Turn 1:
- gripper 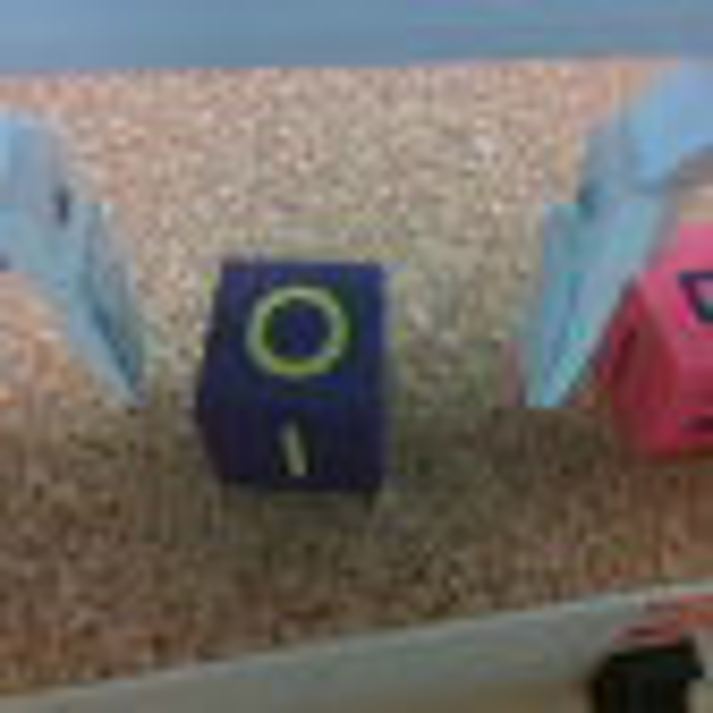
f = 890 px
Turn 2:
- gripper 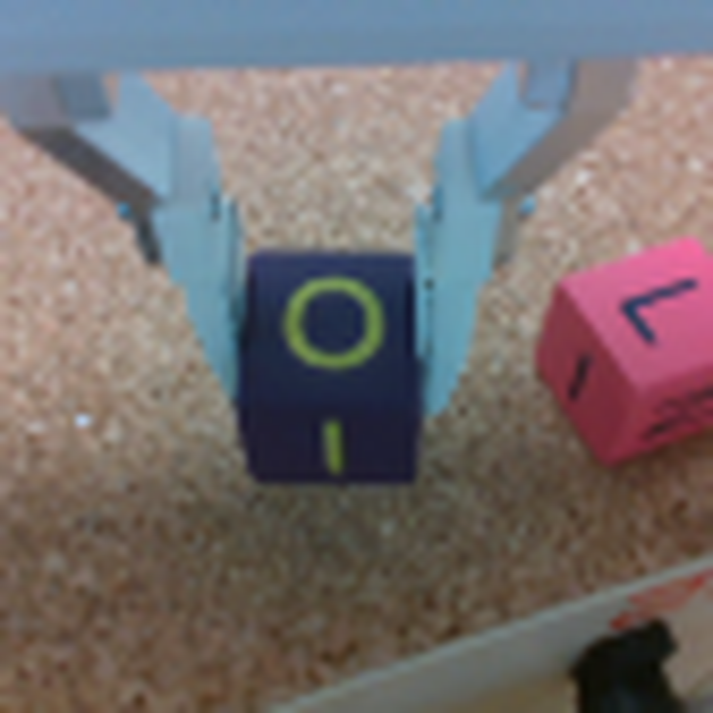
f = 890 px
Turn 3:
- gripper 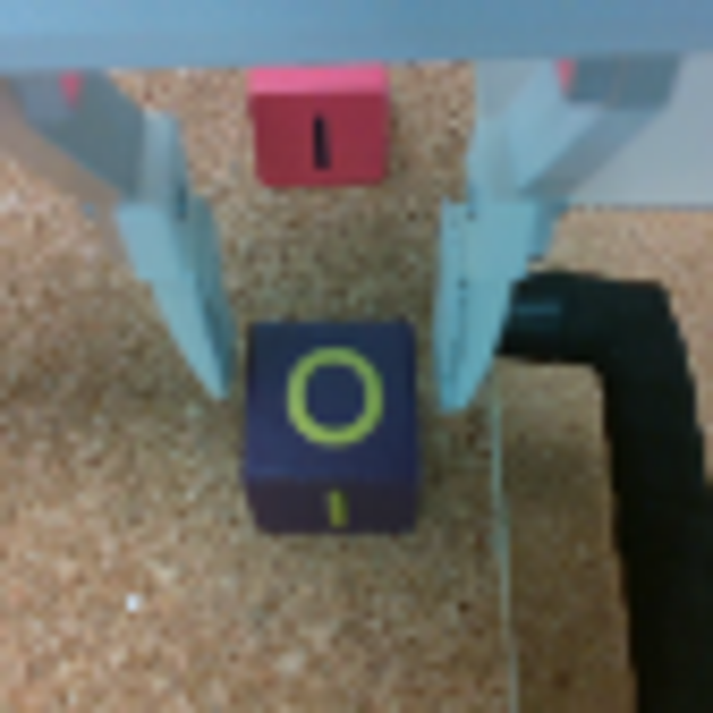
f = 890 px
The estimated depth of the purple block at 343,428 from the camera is 16.9 cm.
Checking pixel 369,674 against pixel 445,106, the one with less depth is pixel 369,674.
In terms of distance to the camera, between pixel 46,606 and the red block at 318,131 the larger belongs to the red block at 318,131.
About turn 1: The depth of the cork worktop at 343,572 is 18.0 cm.
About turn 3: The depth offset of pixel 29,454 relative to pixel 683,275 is -28.2 cm.
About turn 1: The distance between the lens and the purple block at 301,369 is 15.9 cm.
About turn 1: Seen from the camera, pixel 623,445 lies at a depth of 19.4 cm.
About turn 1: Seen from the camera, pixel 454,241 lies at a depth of 22.8 cm.
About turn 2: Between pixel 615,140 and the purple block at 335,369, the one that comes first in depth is the purple block at 335,369.
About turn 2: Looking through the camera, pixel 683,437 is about 21.6 cm away.
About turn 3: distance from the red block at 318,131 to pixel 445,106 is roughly 4.6 cm
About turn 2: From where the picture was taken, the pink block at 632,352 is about 19.1 cm away.
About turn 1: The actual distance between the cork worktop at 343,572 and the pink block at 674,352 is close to 7.7 cm.
